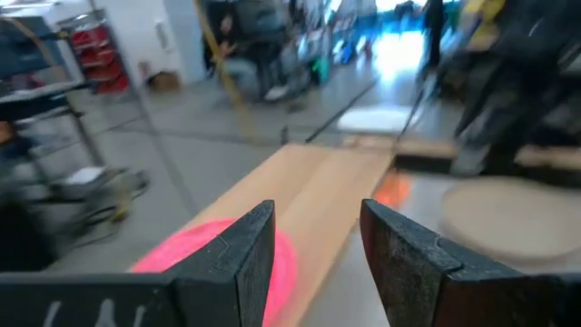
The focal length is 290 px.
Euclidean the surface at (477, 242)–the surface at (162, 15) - 6.08 m.
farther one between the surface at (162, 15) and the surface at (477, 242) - The surface at (162, 15).
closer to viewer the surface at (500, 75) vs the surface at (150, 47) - The surface at (500, 75).
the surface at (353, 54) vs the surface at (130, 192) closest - The surface at (130, 192).
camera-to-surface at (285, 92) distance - 4.23 m.
